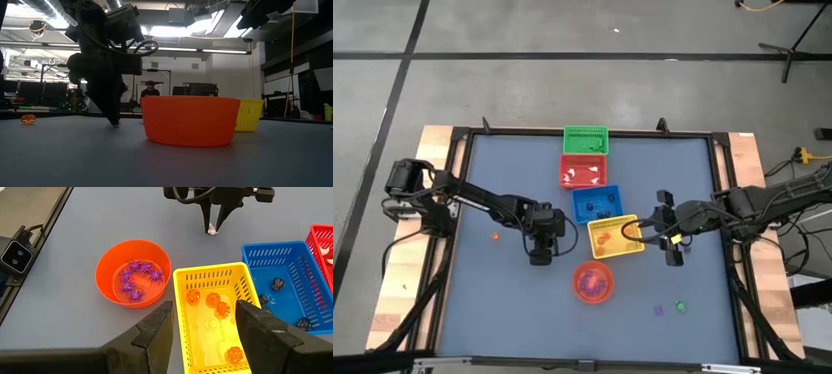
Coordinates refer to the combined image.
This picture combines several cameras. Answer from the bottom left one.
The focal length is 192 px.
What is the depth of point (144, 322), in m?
0.078
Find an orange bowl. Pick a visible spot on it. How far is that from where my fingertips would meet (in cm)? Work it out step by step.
Where the fingertips would meet: pixel (204, 313), depth ≈ 10.9 cm
Orange bowl: pixel (107, 262), depth ≈ 32.1 cm
Ahead = object depth - fingertip depth = 32.1 - 10.9 = 21.2 cm
Right of the fingertips ≈ -14.1 cm
Down from the fingertips ≈ -4.9 cm
Straight-line distance = √(ahead² + right² + down²) = √(21.2² + (-14.1)² + (-4.9)²) = 25.9 cm
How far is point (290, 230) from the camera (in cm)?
40.4
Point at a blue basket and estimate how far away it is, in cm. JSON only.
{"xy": [275, 253], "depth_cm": 33.3}
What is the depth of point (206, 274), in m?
0.300
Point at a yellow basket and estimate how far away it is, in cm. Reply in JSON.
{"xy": [198, 277], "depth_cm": 30.5}
